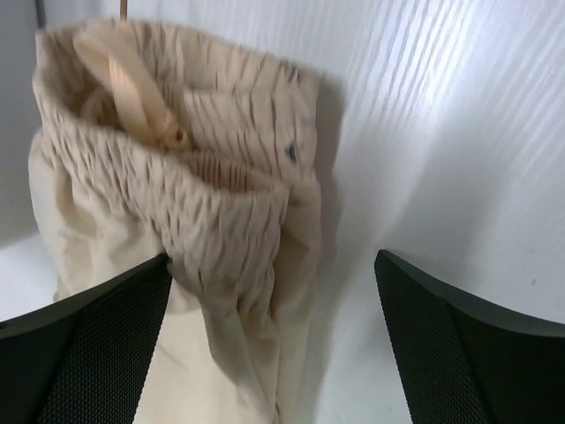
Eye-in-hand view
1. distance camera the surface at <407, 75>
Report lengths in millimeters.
The camera is 123 millimeters from the surface at <407, 75>.
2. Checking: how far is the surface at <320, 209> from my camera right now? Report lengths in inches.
I'd say 5.7 inches.
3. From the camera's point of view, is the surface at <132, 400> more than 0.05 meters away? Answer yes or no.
yes
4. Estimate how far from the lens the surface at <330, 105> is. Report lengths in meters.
Somewhere near 0.140 meters.
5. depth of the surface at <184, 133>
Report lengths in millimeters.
Close to 146 millimeters.
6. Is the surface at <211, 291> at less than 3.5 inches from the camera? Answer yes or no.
no
